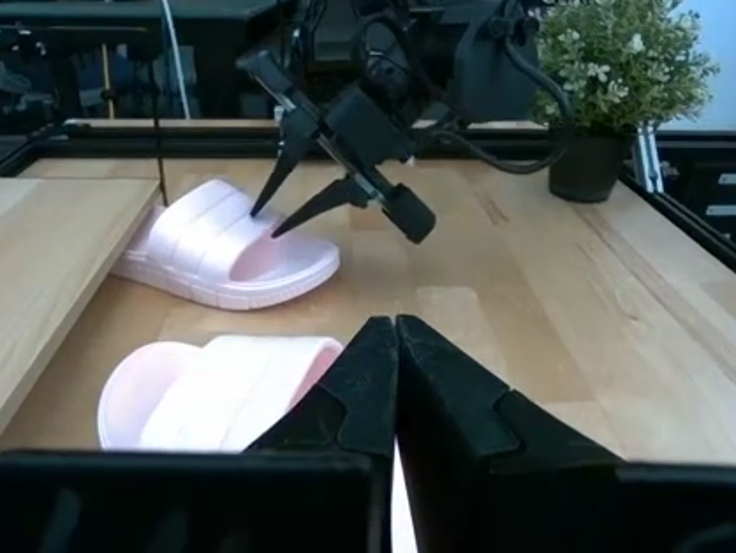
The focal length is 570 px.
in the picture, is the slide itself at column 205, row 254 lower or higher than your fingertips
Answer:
higher
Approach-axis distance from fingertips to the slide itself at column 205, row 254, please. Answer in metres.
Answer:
0.297 metres
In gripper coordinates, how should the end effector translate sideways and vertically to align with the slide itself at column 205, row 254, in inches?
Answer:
left: 4.3 inches, then down: 3.8 inches
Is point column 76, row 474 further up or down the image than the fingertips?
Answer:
down
